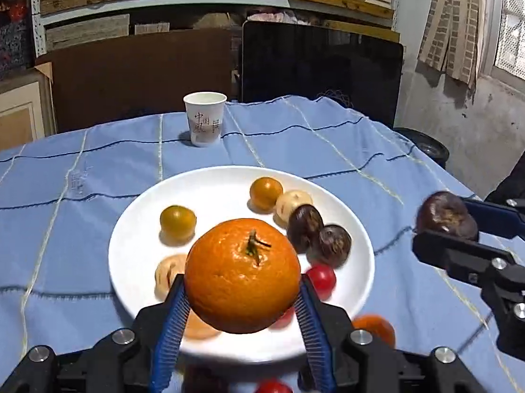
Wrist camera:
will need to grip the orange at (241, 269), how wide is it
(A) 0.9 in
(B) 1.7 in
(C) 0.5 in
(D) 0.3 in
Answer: B
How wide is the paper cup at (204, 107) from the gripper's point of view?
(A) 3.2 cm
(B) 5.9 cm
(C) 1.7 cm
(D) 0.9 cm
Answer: B
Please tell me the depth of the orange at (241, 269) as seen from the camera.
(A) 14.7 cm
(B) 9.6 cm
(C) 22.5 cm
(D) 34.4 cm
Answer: B
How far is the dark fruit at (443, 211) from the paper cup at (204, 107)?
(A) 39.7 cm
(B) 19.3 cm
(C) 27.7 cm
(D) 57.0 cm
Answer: A
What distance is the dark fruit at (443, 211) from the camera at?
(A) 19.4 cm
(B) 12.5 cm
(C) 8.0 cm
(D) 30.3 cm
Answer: B
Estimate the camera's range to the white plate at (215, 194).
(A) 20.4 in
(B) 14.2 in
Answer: B
